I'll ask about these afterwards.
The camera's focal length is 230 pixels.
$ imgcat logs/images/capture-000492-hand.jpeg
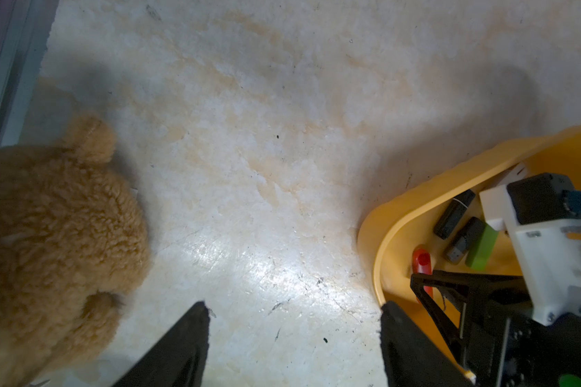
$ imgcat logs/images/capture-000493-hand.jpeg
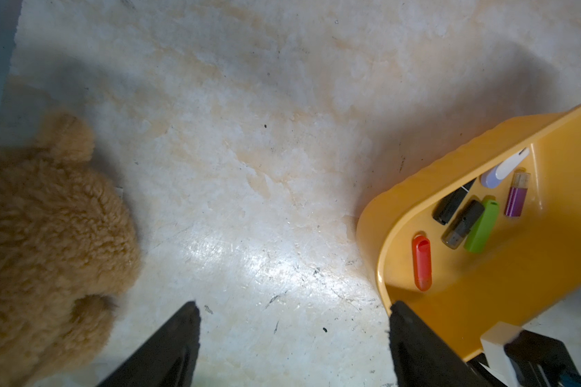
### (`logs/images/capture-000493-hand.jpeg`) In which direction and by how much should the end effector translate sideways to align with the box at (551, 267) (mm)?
It's 244 millimeters right.

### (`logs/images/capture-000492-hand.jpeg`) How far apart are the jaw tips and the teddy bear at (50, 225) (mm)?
155 millimeters in a straight line.

